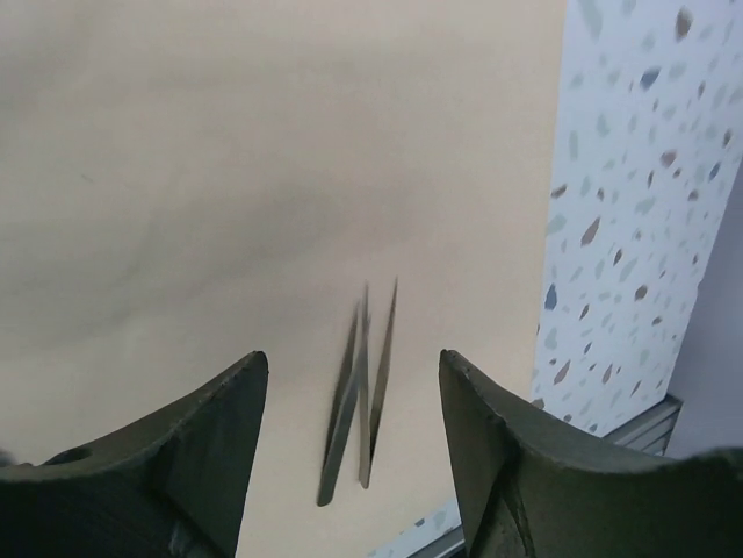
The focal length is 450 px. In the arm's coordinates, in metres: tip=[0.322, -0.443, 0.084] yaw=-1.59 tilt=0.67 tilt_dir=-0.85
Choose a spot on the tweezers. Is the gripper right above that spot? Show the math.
Tweezers: pixel (352, 388)
Where the gripper would land: (282, 286)
Offset right in the picture ≈ 0.034 m
Offset up in the picture ≈ -0.068 m
Picture right, in the arm's axes = (cos(yaw), sin(yaw)) = (cos(-1.59), sin(-1.59)) = (-0.019, -1.000)
Picture up, in the arm's axes = (-sin(yaw), cos(yaw)) = (1.000, -0.019)
Move = offset right × picture right + offset up × picture up = 0.034 × (-0.019, -1.000) + (-0.068) × (1.000, -0.019) = (-0.069, -0.033) m
New position = tip + move = (0.322, -0.443) + (-0.069, -0.033) = (0.253, -0.476) m
Length of the move = √((-0.069)² + (-0.033)²) = 0.076 m
Lined up (within 0.02 m)? 0.076 ≥ 0.02, so no
